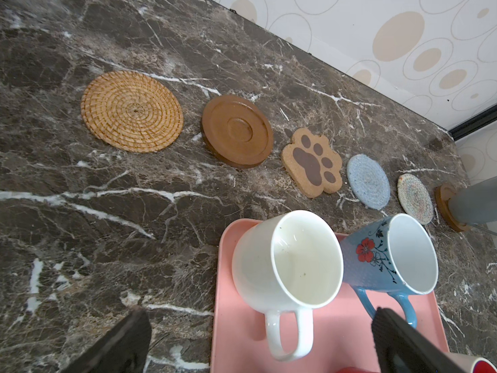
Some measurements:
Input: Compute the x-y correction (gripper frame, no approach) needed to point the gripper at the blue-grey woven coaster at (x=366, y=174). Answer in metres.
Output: Go 0.204 m to the right and 0.072 m down.
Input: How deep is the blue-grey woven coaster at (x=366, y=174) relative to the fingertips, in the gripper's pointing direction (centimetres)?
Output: Approx. 33.7 cm.
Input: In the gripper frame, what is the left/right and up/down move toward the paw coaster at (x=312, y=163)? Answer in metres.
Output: The sideways and vertical offset from the gripper's axis to the paw coaster at (x=312, y=163) is 0.088 m to the right and 0.036 m down.
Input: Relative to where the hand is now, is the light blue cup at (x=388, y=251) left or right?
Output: Right for the light blue cup at (x=388, y=251).
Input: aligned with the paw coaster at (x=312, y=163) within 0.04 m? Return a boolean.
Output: false
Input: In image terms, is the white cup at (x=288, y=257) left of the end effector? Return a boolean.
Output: false
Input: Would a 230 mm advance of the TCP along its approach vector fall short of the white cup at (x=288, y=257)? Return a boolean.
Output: false
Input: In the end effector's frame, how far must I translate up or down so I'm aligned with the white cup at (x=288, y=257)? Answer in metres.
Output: The TCP, moving up or down in the gripper's own frame to center on the white cup at (x=288, y=257), needs to go 0.110 m down.
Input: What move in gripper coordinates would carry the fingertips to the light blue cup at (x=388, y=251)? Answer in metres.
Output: In the gripper frame, the offset from the fingertips to the light blue cup at (x=388, y=251) is 0.132 m to the right, 0.064 m down and 0.119 m forward.
